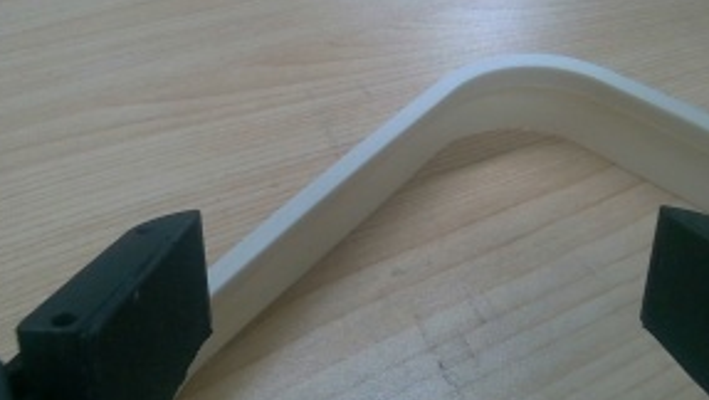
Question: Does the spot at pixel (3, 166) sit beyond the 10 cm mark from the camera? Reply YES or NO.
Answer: YES

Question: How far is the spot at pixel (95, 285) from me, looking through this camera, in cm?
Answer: Maybe 7.1 cm.

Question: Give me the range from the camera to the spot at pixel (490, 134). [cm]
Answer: About 19.1 cm.

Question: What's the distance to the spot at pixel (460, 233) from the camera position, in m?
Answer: Close to 0.166 m.

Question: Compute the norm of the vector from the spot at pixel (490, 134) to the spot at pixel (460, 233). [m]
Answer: Around 0.045 m.

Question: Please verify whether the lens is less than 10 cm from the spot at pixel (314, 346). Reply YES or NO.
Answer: NO

